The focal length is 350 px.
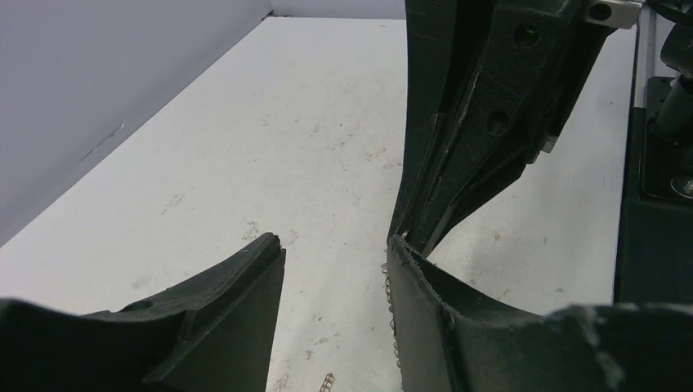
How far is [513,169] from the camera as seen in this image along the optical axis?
0.184 metres

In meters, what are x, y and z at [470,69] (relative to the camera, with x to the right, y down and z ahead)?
(0.051, -0.053, 0.143)

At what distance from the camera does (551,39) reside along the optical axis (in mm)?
111

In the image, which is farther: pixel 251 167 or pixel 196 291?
pixel 251 167

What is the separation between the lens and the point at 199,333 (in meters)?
0.066

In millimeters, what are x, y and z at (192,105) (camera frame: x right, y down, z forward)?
(-273, -170, 632)

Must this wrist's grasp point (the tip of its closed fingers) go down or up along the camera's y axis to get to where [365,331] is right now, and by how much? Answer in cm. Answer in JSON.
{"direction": "down", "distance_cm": 10.0}

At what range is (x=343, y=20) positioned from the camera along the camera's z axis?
2.411 ft

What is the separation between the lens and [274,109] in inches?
22.48

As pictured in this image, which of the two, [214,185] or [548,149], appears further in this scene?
[214,185]

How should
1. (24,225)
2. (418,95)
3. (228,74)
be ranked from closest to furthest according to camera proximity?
(418,95) < (24,225) < (228,74)

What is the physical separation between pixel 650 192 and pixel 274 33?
0.708 m

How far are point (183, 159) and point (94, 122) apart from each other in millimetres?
207

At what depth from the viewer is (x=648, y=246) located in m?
0.310

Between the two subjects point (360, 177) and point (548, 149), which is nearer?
point (548, 149)

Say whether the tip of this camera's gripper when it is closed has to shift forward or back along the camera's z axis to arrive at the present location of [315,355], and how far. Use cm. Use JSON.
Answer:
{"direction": "forward", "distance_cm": 16.0}

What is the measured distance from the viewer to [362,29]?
2.259 feet

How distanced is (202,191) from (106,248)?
137 mm

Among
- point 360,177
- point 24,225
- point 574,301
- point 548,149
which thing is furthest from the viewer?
point 24,225

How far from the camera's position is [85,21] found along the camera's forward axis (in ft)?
1.780

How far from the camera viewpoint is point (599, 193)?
354mm

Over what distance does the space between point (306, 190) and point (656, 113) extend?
404 mm

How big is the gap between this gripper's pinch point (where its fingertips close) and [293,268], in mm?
234

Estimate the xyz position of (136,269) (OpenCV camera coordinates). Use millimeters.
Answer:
(-245, 82, 414)

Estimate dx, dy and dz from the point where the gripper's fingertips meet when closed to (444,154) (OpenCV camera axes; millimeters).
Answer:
(48, -37, 3)

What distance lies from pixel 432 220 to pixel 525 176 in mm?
276

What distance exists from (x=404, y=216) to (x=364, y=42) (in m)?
0.566
